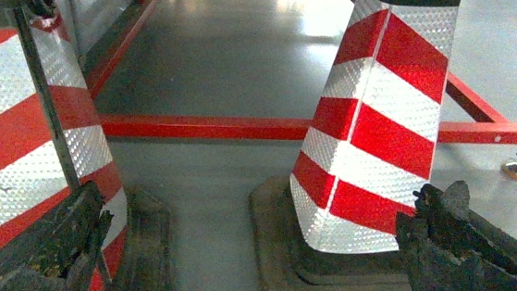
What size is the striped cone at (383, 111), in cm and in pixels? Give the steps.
Real span ≈ 40.9 cm
Edge pixels: (332, 252), (422, 6)
Span in the image = √((422 − 332)² + (252 − 6)²) = 262 px
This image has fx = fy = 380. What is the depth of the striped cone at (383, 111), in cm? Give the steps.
Depth = focal length × real span ÷ span in the image = 380 × 40.9 ÷ 262 = 59.3 cm
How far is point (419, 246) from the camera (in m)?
0.092
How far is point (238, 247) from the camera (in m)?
0.752
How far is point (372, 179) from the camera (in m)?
0.580
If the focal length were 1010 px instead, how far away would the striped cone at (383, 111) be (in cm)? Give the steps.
Depth = focal length × real span ÷ span in the image = 1010 × 40.9 ÷ 262 = 157.7 cm
